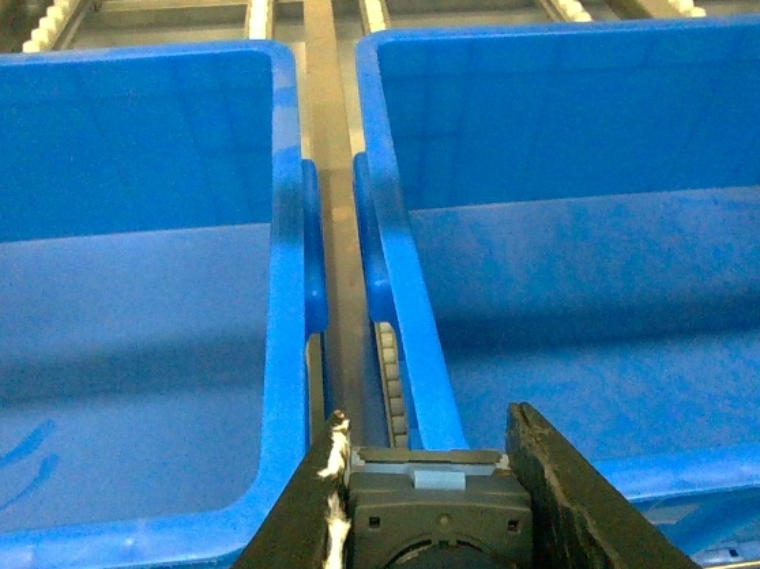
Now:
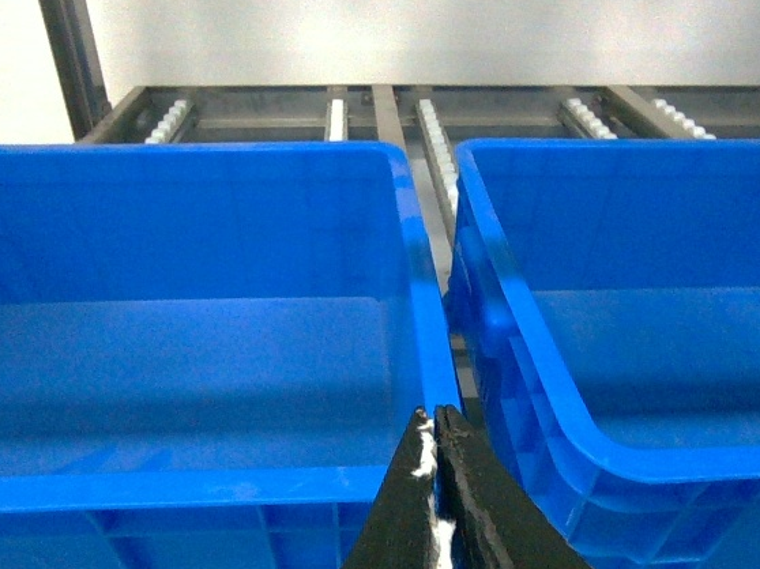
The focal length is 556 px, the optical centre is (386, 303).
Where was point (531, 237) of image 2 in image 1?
[459, 147]
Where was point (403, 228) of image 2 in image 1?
[275, 164]
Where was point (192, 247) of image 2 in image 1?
[62, 179]
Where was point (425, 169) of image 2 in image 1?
hidden
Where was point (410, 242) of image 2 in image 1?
[280, 186]
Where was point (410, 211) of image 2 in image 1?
[286, 140]
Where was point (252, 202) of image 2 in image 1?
[119, 123]
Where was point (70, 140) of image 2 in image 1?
out of view
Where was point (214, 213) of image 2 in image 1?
[76, 138]
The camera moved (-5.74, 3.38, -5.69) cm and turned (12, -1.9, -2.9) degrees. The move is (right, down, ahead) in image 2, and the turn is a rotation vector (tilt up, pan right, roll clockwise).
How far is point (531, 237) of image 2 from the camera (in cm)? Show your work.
Match in image 1: (459, 147)
Lens distortion: small
With the camera's turn undone = (459, 147) rotated by (-12, 1.9, 2.9) degrees = (480, 271)
Disparity in x = 480 − 531 = -51 px
Pixels from centre = 480 − 386 = 94 px
Depth = (focal length × move right − pixels from centre × move ahead) ÷ disparity = (556 × (-5.74) − 94 × (-5.69)) ÷ (-51) = (-3191.44 − (-534.86)) ÷ (-51) = -2656.58 ÷ (-51) = 52.1 cm
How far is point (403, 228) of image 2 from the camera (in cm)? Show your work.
Match in image 1: (275, 164)
Lens distortion: small
With the camera's turn undone = (275, 164) rotated by (-12, 1.9, 2.9) degrees = (301, 279)
Disparity in x = 301 − 403 = -102 px
Pixels from centre = 301 − 386 = -85 px
Depth = (focal length × move right − pixels from centre × move ahead) ÷ disparity = (556 × (-5.74) − (-85) × (-5.69)) ÷ (-102) = (-3191.44 − 483.65) ÷ (-102) = -3675.09 ÷ (-102) = 36.0 cm
